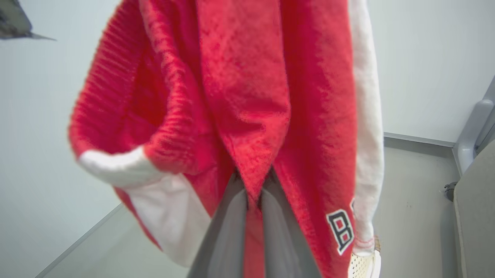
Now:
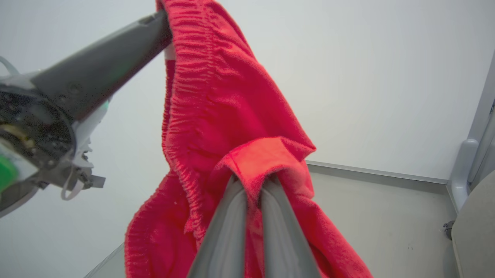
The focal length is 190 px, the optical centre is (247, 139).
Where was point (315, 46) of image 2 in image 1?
out of view
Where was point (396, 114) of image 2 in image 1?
[410, 71]
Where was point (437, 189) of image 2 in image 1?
[441, 152]
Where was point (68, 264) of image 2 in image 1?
[73, 218]
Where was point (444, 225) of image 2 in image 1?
[446, 186]
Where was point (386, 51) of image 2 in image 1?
out of view
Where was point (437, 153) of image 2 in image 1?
[447, 115]
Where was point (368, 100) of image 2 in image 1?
[381, 55]
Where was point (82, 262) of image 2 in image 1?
[87, 217]
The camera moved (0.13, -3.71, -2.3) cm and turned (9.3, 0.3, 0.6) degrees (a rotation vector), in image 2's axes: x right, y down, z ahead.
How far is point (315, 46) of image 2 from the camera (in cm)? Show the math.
Match in image 1: out of view, so can't triangulate
Depth by eye ≈ 62.2 cm
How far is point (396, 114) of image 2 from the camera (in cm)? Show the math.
Match in image 1: (410, 71)
Lens distortion: too large to triangulate
Depth by eye ≈ 59.2 cm
